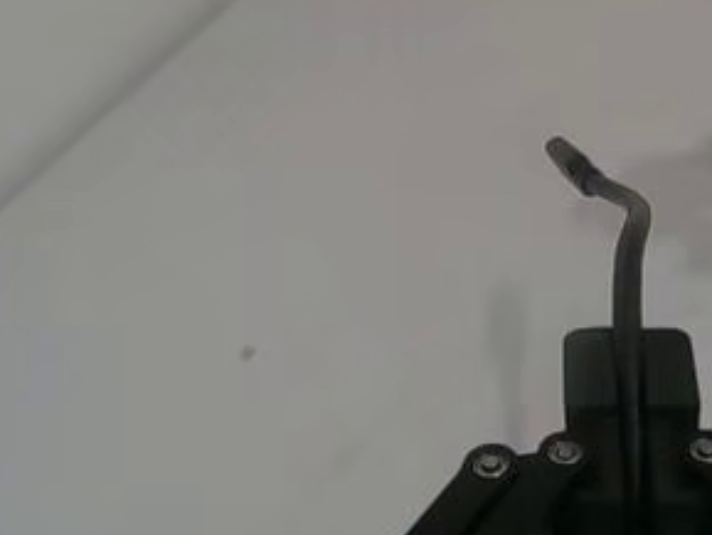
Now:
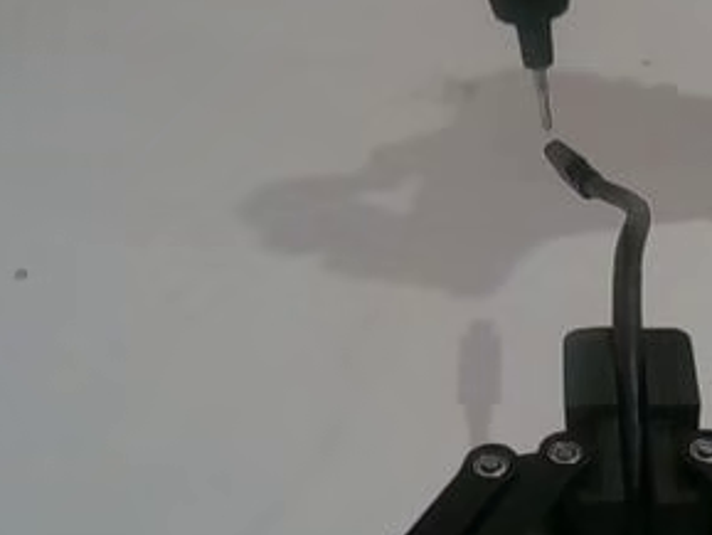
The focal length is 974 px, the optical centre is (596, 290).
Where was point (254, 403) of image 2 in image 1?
hidden
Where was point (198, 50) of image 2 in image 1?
[477, 15]
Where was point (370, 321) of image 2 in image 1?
hidden
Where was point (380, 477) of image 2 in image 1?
out of view
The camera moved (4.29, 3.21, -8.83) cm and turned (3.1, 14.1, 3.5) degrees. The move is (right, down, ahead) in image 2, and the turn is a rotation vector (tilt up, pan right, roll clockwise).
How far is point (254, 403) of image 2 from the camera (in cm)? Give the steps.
Same point in image 1: hidden, so can't triangulate
Estimated depth: about 37.1 cm
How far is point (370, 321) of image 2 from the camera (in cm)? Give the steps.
Same point in image 1: hidden, so can't triangulate
Estimated depth: about 39.6 cm
